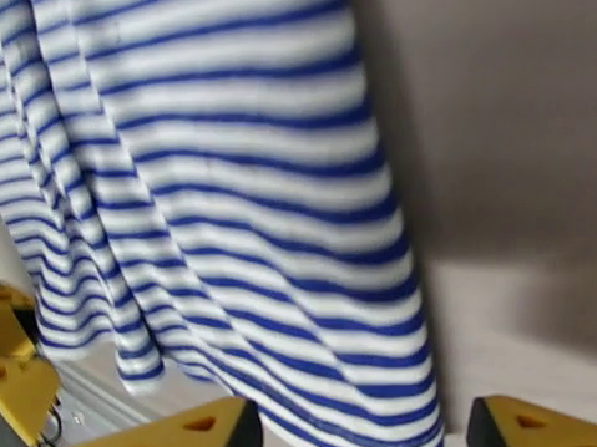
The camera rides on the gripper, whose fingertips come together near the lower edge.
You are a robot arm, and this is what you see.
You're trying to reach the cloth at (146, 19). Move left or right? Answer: Left.
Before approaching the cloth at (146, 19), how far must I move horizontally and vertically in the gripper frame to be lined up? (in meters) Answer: 0.052 meters to the left, 0.065 meters up.
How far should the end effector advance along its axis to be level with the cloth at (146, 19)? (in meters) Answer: Approx. 0.050 meters.
